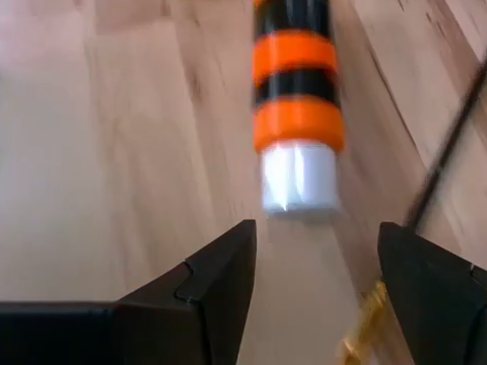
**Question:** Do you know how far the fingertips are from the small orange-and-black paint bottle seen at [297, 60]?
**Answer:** 6.3 centimetres

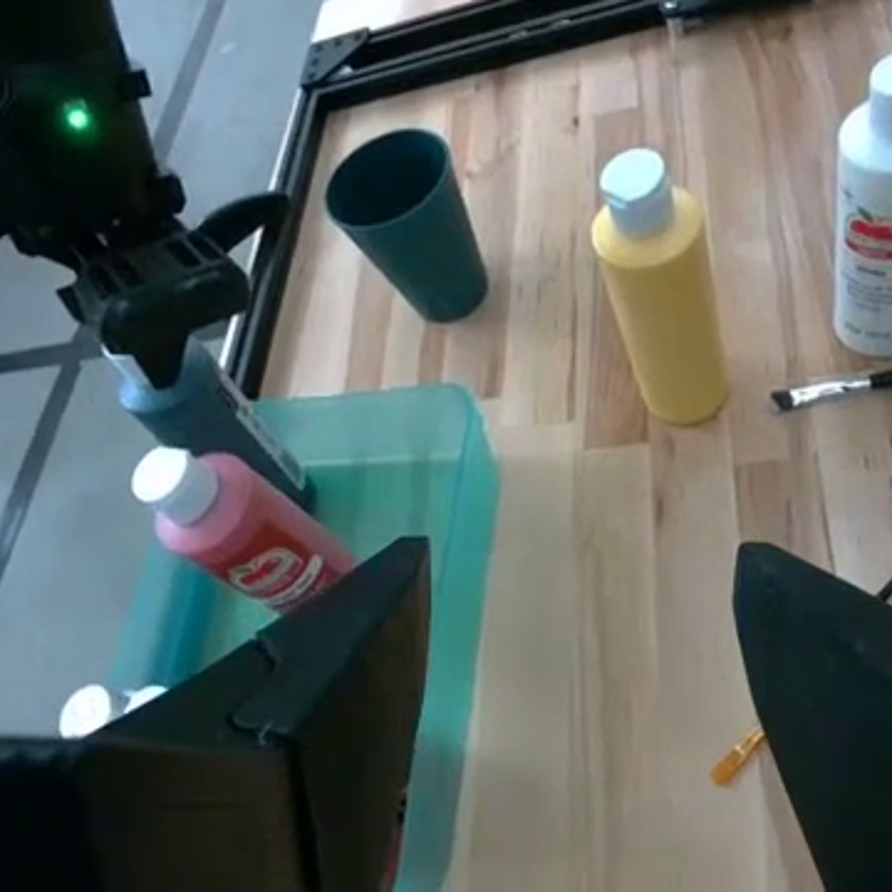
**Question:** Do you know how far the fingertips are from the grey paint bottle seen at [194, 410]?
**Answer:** 33.9 centimetres

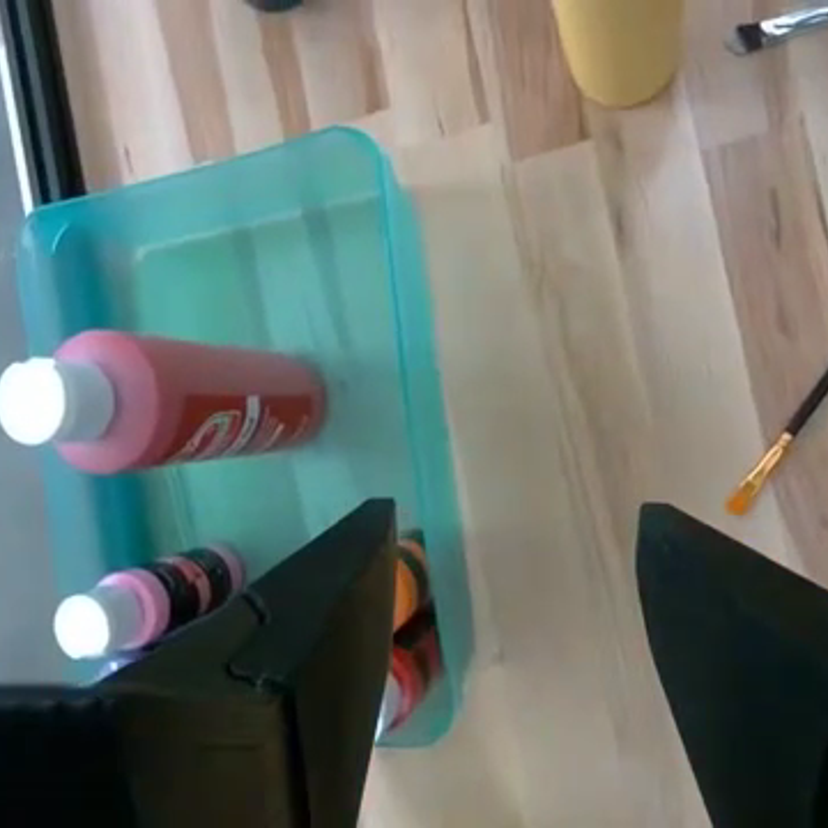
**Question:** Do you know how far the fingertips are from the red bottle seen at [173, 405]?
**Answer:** 18.5 centimetres

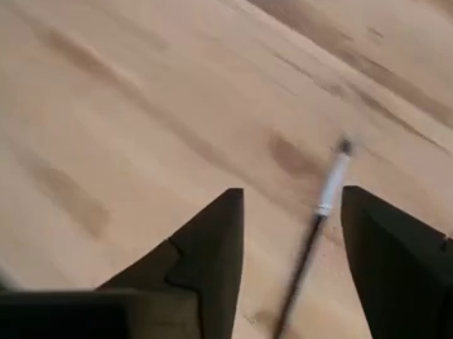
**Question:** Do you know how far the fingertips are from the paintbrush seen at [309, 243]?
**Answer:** 15.5 centimetres

